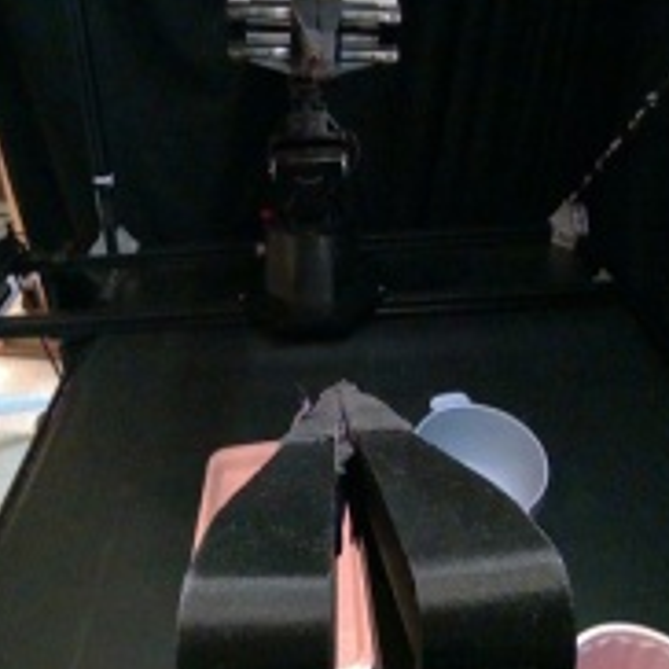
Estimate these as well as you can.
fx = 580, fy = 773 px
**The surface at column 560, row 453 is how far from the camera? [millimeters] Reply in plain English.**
The surface at column 560, row 453 lies at roughly 601mm from the camera.

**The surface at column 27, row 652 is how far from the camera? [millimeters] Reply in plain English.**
The surface at column 27, row 652 lies at roughly 444mm from the camera.

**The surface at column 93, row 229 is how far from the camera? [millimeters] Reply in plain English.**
The surface at column 93, row 229 lies at roughly 915mm from the camera.

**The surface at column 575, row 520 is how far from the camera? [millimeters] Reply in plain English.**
The surface at column 575, row 520 lies at roughly 537mm from the camera.

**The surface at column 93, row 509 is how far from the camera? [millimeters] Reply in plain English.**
The surface at column 93, row 509 lies at roughly 555mm from the camera.

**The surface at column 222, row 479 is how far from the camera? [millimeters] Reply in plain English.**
The surface at column 222, row 479 lies at roughly 578mm from the camera.

